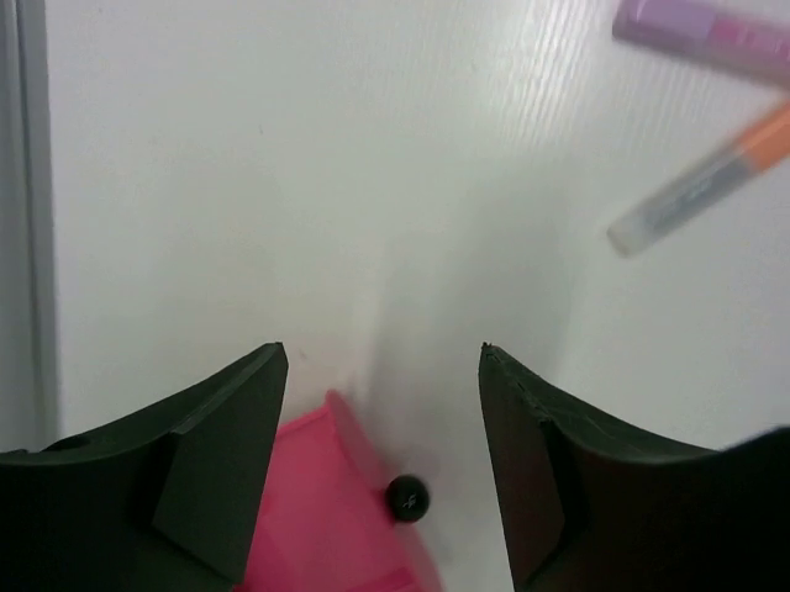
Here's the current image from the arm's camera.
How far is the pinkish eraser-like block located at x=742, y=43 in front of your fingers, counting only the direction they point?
Around 0.178 meters forward.
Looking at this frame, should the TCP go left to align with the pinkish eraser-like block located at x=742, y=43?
No.
